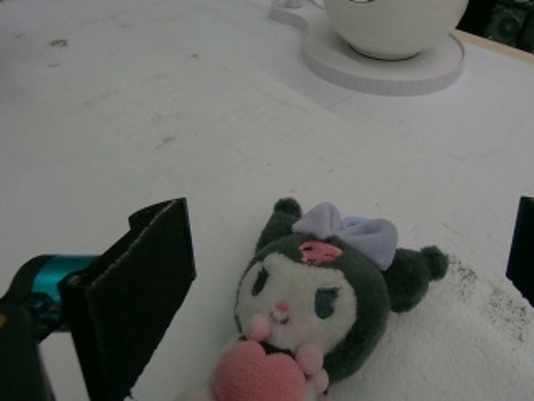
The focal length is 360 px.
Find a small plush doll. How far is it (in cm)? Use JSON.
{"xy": [331, 276], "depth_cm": 13.2}
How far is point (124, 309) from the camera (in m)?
0.07
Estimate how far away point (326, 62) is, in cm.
34.2
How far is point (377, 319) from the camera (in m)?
0.14
